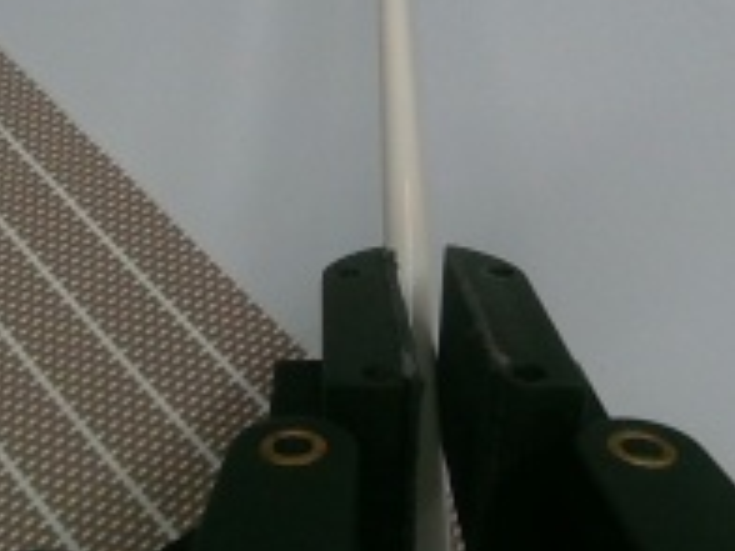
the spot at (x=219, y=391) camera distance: 14.4 cm
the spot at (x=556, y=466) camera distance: 7.8 cm
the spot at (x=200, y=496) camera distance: 13.5 cm
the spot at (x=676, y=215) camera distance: 16.9 cm
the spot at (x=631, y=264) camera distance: 16.3 cm
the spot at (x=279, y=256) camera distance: 15.9 cm
